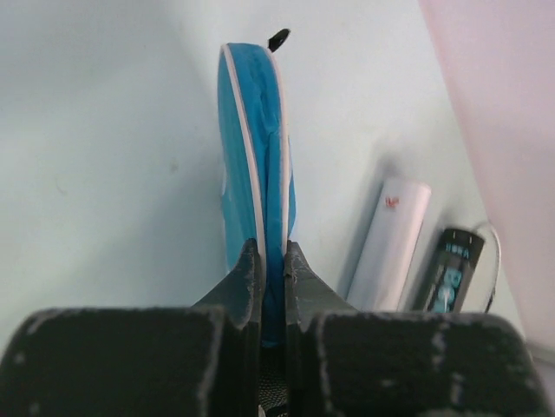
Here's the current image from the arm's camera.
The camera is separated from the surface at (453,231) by 22.5 in.
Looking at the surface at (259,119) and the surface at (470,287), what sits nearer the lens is the surface at (259,119).
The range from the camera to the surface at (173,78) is 12.2 in.
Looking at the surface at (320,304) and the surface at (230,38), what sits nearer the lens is the surface at (320,304).
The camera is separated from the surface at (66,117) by 10.5 in.
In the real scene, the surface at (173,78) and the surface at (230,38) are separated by 3.0 in, point to point.
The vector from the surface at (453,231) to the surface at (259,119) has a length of 21.1 in.
